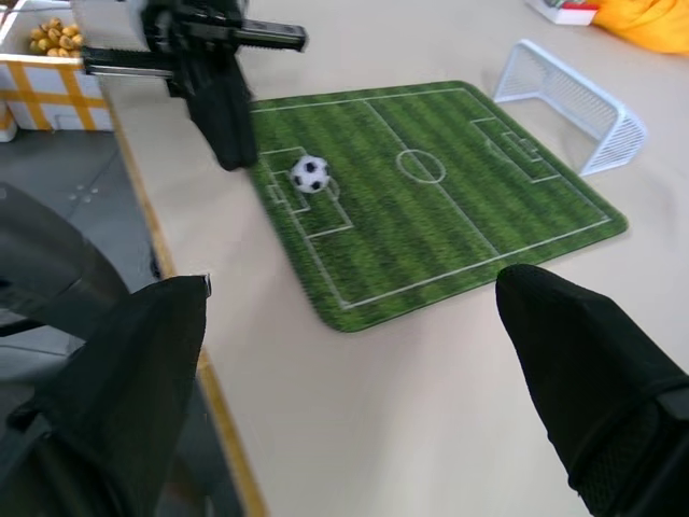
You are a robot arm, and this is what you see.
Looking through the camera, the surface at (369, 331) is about 212 millimetres away.
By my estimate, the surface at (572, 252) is 274 millimetres from the camera.
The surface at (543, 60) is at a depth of 340 millimetres.
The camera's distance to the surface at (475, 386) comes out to 200 millimetres.
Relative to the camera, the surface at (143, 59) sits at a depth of 257 millimetres.
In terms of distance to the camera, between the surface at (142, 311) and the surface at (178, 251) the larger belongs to the surface at (178, 251).
